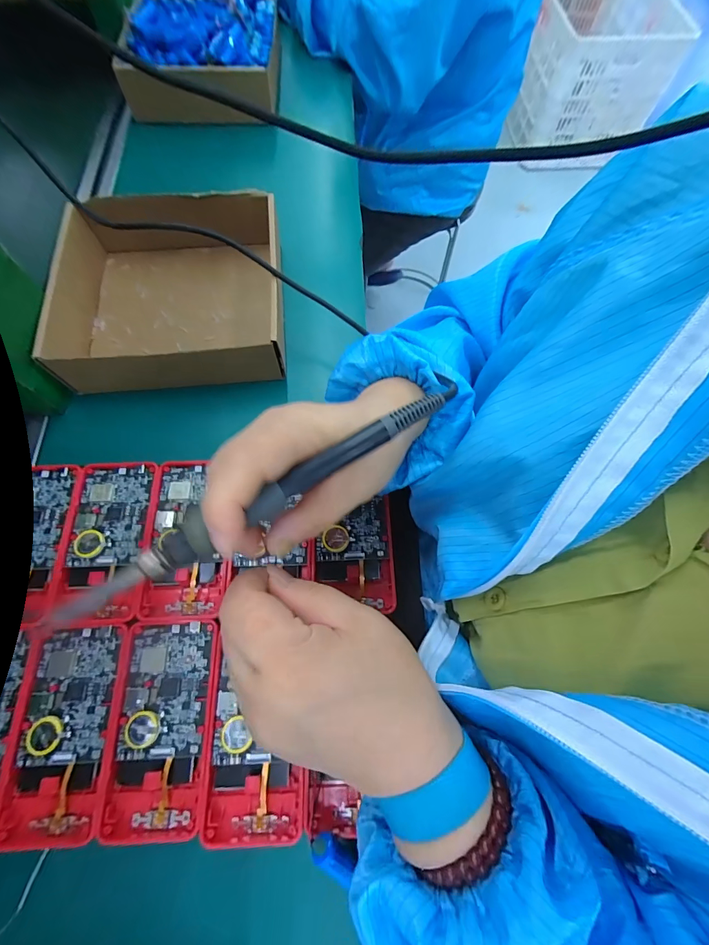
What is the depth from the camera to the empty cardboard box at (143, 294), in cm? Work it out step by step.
Opposite edges: (41, 305), (283, 307)
Actual size parallel to the image plane ≈ 23.6 cm
Size in the image = √((283 - 41)² + (307 - 305)²) = 242 px
Focal length ≈ 370 px
Depth = focal length · actual size / size in the image = 370 · 23.6 / 242 = 36.1 cm
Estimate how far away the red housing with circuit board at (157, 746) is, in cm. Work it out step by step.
Opposite edges: (179, 622), (146, 845)
Actual size parallel to the image plane ≈ 15.1 cm
Size in the image = √((179 - 146)² + (845 - 622)²) = 225 px
Depth = focal length · actual size / size in the image = 370 · 15.1 / 225 = 24.8 cm
